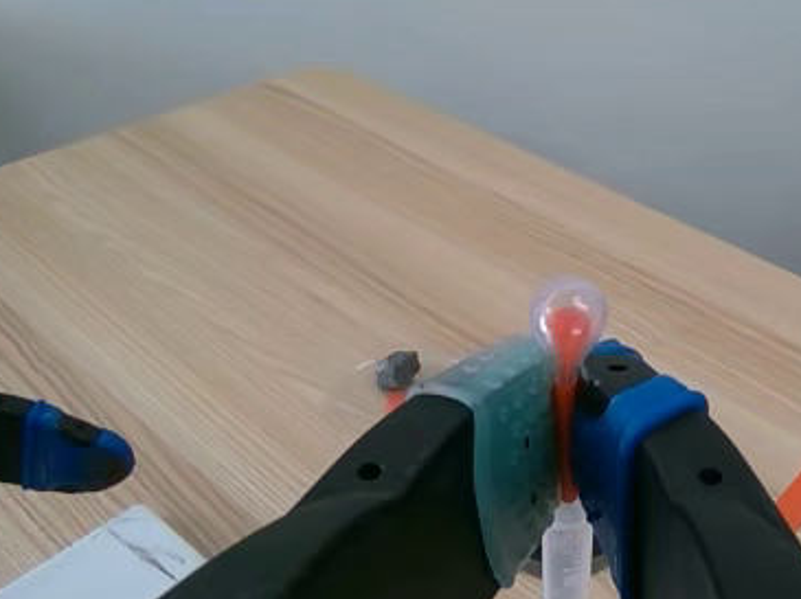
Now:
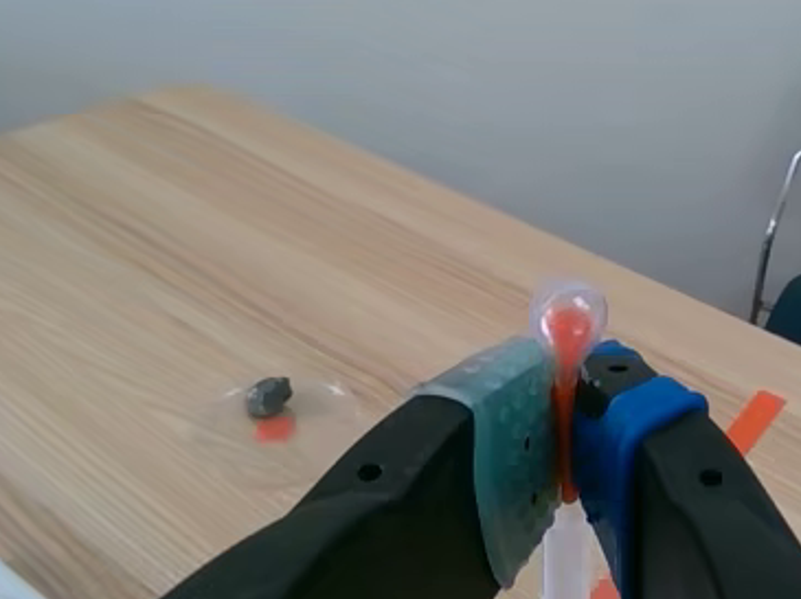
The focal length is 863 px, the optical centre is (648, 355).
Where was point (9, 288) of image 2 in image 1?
[161, 262]
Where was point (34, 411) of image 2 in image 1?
[184, 378]
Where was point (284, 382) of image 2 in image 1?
[412, 356]
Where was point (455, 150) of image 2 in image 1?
[566, 133]
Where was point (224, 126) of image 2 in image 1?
[352, 109]
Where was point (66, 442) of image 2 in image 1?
[214, 408]
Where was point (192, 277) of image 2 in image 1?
[324, 254]
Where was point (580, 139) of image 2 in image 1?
[690, 122]
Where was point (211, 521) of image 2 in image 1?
hidden
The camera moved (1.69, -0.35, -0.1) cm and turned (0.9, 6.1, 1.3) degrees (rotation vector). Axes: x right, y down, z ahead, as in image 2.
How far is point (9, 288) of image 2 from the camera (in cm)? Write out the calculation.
Same point in image 1: (161, 262)
Lens distortion: too large to triangulate
Depth ≈ 56.6 cm
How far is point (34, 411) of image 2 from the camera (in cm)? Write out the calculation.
Same point in image 1: (184, 378)
Lens distortion: too large to triangulate
Depth ≈ 48.8 cm
